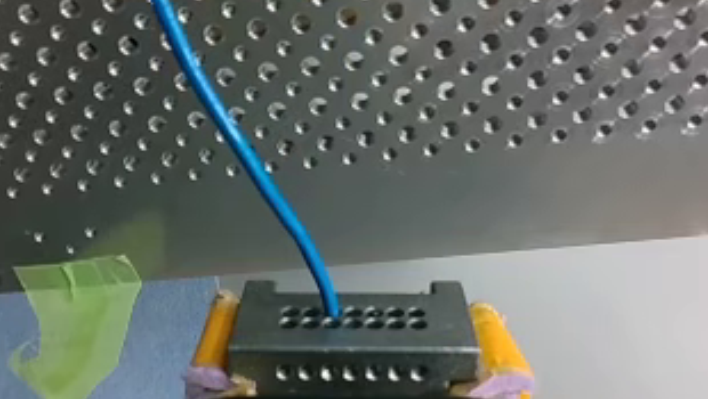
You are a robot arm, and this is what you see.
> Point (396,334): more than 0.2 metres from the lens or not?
no
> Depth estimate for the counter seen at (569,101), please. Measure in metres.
approximately 0.318 metres
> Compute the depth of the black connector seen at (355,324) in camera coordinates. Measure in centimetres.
approximately 11.5 centimetres
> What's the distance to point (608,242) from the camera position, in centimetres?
approximately 36.2 centimetres
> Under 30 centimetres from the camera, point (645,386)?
no
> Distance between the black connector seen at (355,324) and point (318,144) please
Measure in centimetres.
approximately 23.1 centimetres
